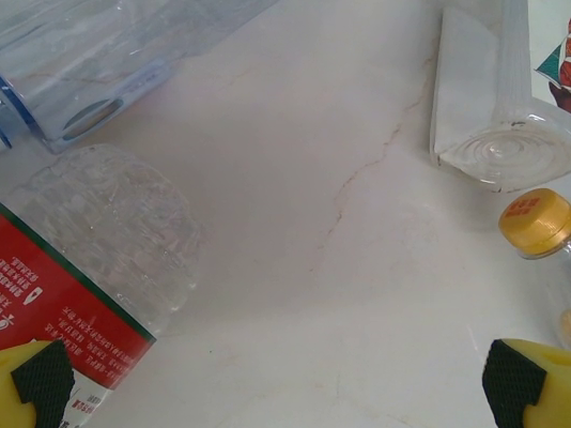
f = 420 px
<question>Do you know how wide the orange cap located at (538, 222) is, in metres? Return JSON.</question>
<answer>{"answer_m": 0.030}</answer>
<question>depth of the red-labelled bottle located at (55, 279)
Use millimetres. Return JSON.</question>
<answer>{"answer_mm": 109}</answer>
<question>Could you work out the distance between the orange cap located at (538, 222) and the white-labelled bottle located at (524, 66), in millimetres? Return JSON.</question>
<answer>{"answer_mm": 68}</answer>
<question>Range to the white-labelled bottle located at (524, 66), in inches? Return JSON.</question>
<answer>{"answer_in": 7.1}</answer>
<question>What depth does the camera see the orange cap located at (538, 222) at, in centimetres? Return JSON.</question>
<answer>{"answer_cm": 18.6}</answer>
